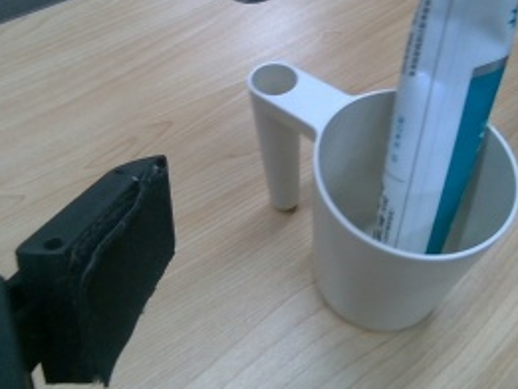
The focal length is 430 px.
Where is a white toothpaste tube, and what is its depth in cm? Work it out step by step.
Location: (467, 8)
Edge pixels: (404, 66), (496, 89)
Span in the image = sqrt((496 - 404)^2 + (89 - 66)^2) = 95 px
Real span ≈ 3.4 cm
Distance from the camera = focal length * real span / span in the image = 430 * 3.4 / 95 = 15.4 cm
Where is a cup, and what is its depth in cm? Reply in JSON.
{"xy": [384, 284], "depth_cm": 15.9}
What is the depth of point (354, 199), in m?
0.218
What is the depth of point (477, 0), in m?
0.141
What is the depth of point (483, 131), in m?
0.163
